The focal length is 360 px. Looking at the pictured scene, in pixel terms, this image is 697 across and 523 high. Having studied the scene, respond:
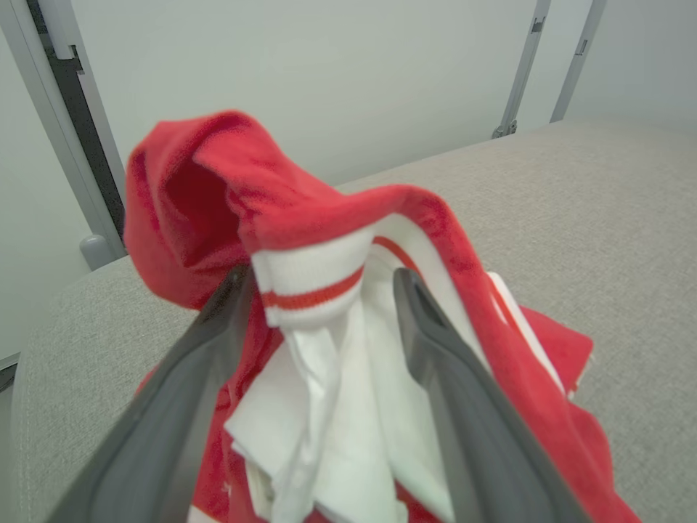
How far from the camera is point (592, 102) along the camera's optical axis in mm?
946

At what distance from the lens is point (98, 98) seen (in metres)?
0.45

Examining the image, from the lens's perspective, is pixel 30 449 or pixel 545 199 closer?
pixel 30 449

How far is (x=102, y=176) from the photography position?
50.4 cm

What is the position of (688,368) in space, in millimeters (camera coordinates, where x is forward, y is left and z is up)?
(242, -229, -72)

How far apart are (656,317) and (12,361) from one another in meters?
0.86

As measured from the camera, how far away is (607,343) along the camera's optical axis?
0.828ft

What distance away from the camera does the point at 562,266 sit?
31.4 centimetres

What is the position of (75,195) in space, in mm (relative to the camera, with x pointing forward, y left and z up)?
(489, 403, 98)

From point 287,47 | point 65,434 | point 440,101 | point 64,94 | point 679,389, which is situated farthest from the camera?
point 440,101

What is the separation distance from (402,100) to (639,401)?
29.51 inches

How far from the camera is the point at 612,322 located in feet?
0.88

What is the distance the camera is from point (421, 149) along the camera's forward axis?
954 millimetres

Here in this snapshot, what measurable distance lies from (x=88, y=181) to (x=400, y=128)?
65.8cm

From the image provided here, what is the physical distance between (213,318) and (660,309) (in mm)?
341

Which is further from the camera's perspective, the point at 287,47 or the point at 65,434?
the point at 287,47

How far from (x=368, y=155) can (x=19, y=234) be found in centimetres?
67.4

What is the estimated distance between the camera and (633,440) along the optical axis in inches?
7.95

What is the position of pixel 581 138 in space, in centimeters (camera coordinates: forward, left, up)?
(59.0, -38.1, 20.1)

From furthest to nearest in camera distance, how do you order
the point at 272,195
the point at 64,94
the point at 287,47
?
the point at 287,47
the point at 64,94
the point at 272,195

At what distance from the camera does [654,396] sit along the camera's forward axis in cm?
22.4

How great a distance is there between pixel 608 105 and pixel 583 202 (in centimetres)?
70.9
